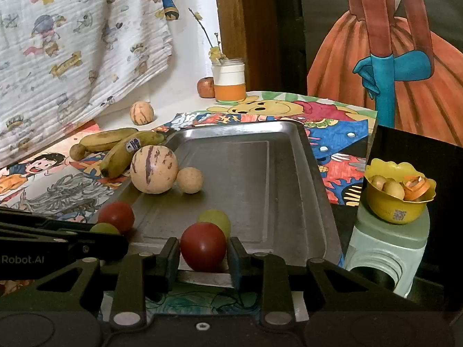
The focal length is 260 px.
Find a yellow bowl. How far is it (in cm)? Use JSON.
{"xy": [392, 209], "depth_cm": 48.3}
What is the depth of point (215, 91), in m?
0.62
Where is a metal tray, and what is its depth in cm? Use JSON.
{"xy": [262, 177], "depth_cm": 26.9}
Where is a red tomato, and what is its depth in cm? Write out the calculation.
Pixel: (203, 245)
Endpoints: (203, 221), (203, 271)
Size in pixels = 271 - 221 = 50 px
True size ≈ 2.9 cm
Distance from the camera = focal length · true size / size in pixels = 260 · 2.9 / 50 = 15.1 cm
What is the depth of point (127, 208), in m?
0.22
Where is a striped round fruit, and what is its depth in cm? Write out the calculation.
Pixel: (155, 166)
Endpoints: (130, 169), (178, 169)
Size in pixels = 178 - 130 = 48 px
True size ≈ 4.8 cm
Distance from the camera = focal length · true size / size in pixels = 260 · 4.8 / 48 = 26.0 cm
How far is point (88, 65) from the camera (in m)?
0.44
